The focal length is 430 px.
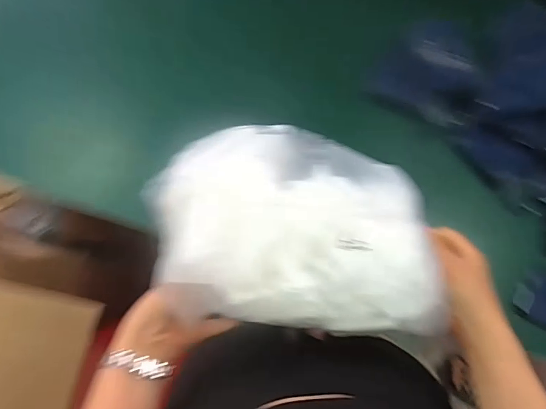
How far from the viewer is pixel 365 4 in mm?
745

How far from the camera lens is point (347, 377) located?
0.527 metres

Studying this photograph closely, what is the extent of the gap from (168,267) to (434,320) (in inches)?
10.32

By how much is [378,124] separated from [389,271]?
16.50 inches

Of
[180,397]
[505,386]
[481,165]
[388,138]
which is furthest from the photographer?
[388,138]

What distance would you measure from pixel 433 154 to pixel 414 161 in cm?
3.9

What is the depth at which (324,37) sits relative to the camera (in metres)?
0.797

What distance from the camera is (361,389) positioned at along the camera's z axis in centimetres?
51.7

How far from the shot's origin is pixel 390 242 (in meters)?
0.403

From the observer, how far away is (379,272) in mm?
396

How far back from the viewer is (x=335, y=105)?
0.812 metres

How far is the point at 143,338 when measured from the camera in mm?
425

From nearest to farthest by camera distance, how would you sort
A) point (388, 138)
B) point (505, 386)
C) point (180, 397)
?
point (505, 386) < point (180, 397) < point (388, 138)

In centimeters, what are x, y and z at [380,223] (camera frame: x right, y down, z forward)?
(10.6, 1.9, 41.1)

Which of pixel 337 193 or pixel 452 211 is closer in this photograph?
pixel 337 193

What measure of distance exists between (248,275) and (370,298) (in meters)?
0.118

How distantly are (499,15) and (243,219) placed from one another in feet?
1.664

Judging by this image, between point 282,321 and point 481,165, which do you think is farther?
point 481,165

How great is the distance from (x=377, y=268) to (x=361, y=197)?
0.074 metres

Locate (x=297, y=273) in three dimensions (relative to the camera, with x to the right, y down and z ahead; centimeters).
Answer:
(2.4, 6.5, 39.1)

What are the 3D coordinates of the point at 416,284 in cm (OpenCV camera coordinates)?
(14.0, 7.8, 40.2)

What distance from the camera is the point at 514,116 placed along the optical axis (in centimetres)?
57.7

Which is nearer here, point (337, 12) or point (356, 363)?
point (356, 363)
